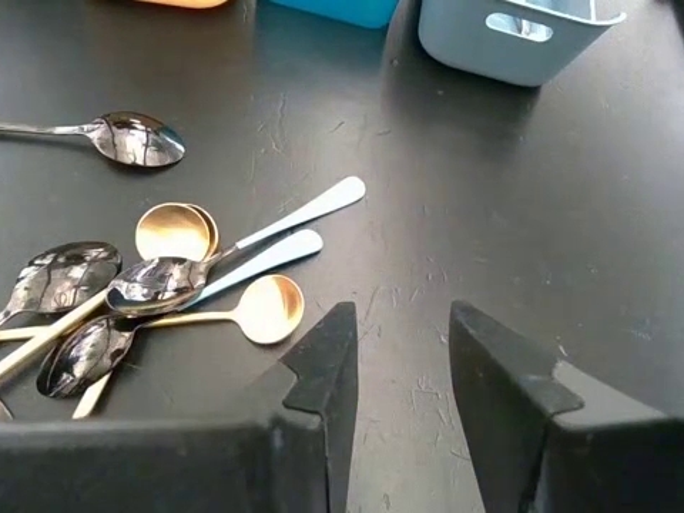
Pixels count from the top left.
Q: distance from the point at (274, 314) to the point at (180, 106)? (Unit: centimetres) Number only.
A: 16.6
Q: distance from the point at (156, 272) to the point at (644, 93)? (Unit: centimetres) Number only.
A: 43.0
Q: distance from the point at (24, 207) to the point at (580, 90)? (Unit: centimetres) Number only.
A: 42.4
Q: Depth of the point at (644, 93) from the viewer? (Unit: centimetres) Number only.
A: 40.3
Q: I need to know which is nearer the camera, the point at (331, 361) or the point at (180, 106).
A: point at (331, 361)
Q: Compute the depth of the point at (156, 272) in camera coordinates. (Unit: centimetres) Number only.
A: 25.1
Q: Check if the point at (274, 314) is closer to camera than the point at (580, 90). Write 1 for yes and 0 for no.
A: 1
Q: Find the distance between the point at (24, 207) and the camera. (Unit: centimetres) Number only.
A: 27.7
